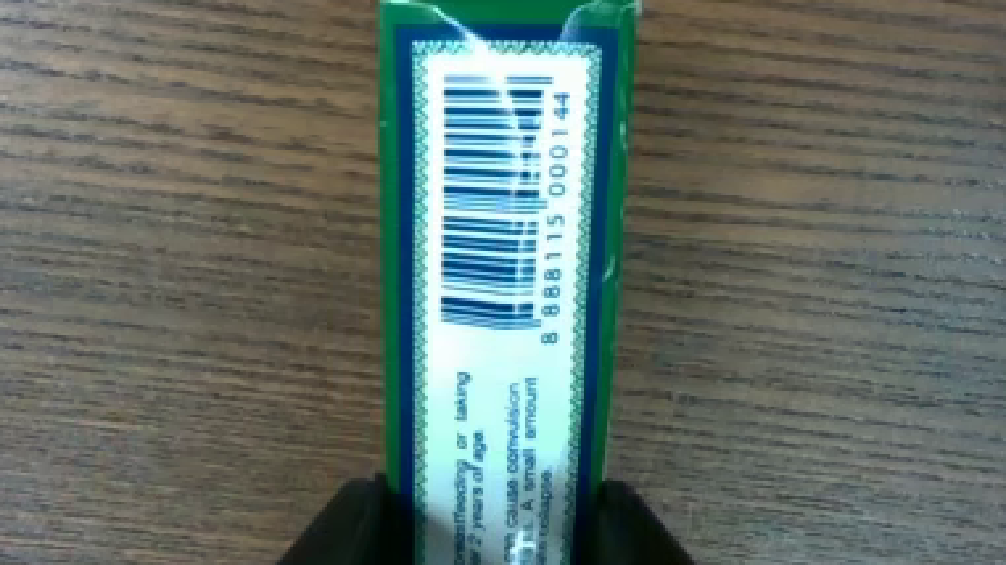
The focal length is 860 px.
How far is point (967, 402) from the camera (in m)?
0.12
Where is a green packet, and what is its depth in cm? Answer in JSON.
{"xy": [505, 25], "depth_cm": 7.6}
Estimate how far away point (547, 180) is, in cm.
8.0
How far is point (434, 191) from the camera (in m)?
0.08
